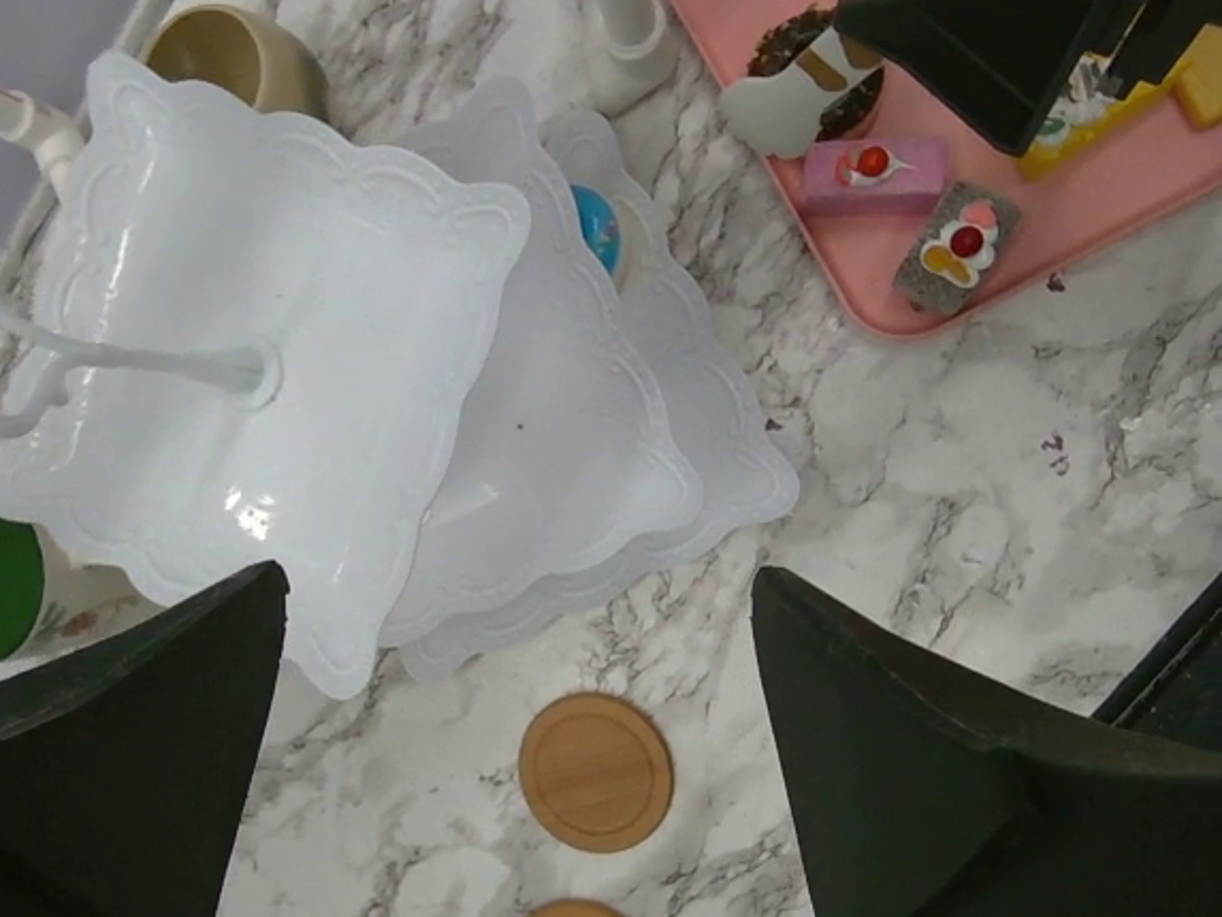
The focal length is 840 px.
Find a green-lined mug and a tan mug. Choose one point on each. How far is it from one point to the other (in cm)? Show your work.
Green-lined mug: pixel (1, 593), depth ≈ 51.2 cm
Tan mug: pixel (222, 45), depth ≈ 47.1 cm
Offset across the image ≈ 35.3 cm
Depth offset = 51.2 − 47.1 = 4.1 cm
Total distance = √(offset across the image² + depth offset²) = √(35.3² + 4.1²) = 35.5 cm
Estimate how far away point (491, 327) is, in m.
0.217
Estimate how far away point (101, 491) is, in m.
0.262
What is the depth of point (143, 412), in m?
0.256
